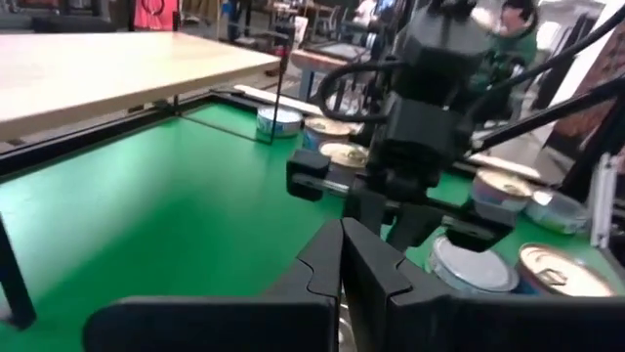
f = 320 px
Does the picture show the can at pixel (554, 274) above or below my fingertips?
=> Below.
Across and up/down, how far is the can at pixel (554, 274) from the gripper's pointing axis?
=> 227 mm to the right; 139 mm down.
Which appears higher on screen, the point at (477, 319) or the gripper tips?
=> The gripper tips.
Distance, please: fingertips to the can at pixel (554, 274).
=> 312 mm.
